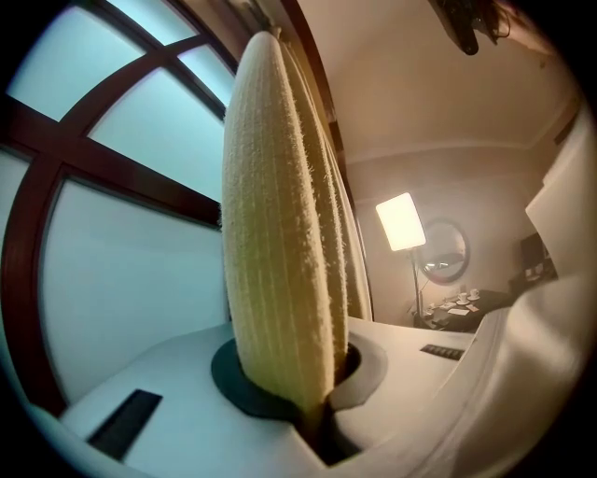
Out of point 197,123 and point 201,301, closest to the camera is point 201,301.
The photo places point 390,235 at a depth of 40.9 inches.
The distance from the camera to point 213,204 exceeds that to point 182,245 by 2.4 inches.
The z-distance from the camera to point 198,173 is 7.5 inches.
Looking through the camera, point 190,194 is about 6.9 inches away.
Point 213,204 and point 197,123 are 6.5 inches apart.
